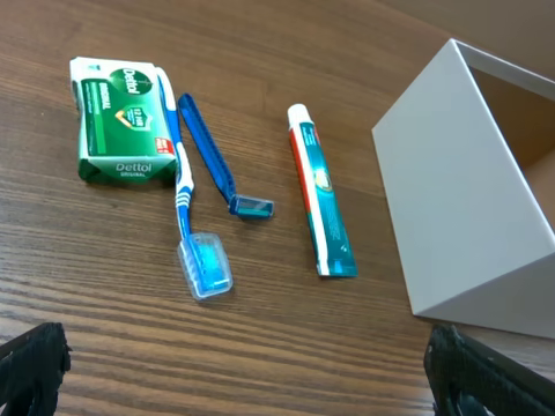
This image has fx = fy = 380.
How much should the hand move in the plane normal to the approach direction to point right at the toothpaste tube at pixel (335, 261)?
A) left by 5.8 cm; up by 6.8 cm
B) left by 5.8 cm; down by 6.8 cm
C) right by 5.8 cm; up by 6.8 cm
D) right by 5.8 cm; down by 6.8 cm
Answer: D
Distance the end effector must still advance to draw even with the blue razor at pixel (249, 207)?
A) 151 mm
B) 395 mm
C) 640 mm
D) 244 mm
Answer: A
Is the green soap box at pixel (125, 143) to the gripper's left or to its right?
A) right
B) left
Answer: B
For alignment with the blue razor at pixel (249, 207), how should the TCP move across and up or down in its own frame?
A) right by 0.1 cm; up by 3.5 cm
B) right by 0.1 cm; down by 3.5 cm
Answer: B
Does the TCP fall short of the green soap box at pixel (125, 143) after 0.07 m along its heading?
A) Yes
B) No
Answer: A
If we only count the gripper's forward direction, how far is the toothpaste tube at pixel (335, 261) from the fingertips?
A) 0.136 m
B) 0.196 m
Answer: A
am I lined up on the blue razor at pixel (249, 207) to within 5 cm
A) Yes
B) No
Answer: A
